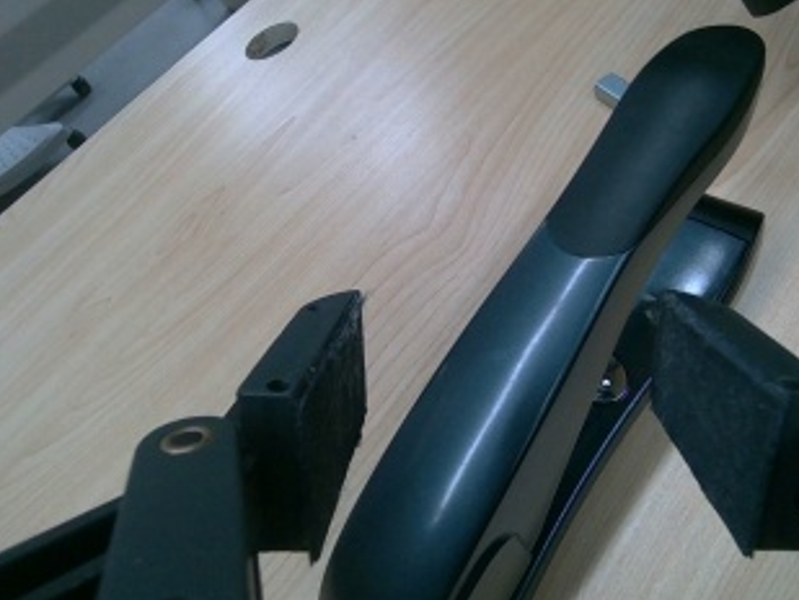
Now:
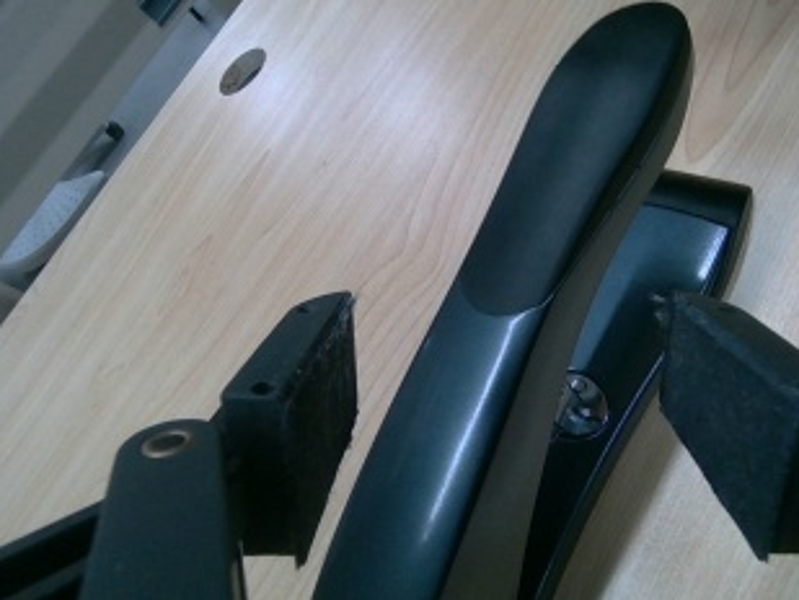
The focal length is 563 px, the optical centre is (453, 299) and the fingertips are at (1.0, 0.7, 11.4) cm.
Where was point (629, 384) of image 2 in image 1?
[640, 370]
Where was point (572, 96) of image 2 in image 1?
[664, 87]
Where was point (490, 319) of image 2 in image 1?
[574, 259]
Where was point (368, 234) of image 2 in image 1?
[394, 206]
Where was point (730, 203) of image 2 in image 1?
[748, 223]
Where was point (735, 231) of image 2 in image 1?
[750, 246]
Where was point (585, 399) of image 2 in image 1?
[609, 374]
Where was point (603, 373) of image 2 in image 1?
[625, 353]
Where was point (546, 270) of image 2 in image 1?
[633, 222]
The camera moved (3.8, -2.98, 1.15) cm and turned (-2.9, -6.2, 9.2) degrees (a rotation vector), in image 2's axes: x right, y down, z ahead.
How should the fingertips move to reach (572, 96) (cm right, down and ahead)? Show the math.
Match in image 1: (664, 87)
Lens distortion: small
Without the rotation = (664, 87) rotated by (2.9, 6.2, -9.2) degrees = (700, 5)
Disparity in x = 700 - 572 = 128 px
Pixels from centre = 700 - 453 = 247 px
Depth = (focal length · move right - pixels from centre · move ahead) / disparity = (563 · 3.8 - 247 · 1.15) / 128 = (2139.4 - 284.05) / 128 = 1855.35 / 128 = 14.5 cm
Right of the camera = (x - centre x) · depth / focal length = (572 - 453) · 14.5 / 563 = 3.1 cm
Down from the camera = (y - centre y) · depth / focal length = (96 - 299) · 14.5 / 563 = -5.2 cm
Offset = (right, down, depth) - fingertips = (3.1, -5.2, 14.5) - (1.0, 0.7, 11.4) = (2.1, -5.9, 3.1) cm
Between the fingers? no
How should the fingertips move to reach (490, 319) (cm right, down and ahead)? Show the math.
Match in image 1: (574, 259)
Lens distortion: small
Without the rotation = (574, 259) rotated by (2.9, 6.2, -9.2) degrees = (629, 204)
Disparity in x = 629 - 490 = 139 px
Pixels from centre = 629 - 453 = 176 px
Depth = (focal length · move right - pixels from centre · move ahead) / disparity = (563 · 3.8 - 176 · 1.15) / 139 = (2139.4 - 202.4) / 139 = 1937 / 139 = 13.9 cm
Right of the camera = (x - centre x) · depth / focal length = (490 - 453) · 13.9 / 563 = 0.9 cm
Down from the camera = (y - centre y) · depth / focal length = (319 - 299) · 13.9 / 563 = 0.5 cm
Offset = (right, down, depth) - fingertips = (0.9, 0.5, 13.9) - (1.0, 0.7, 11.4) = (-0.1, -0.2, 2.5) cm
Between the fingers? no
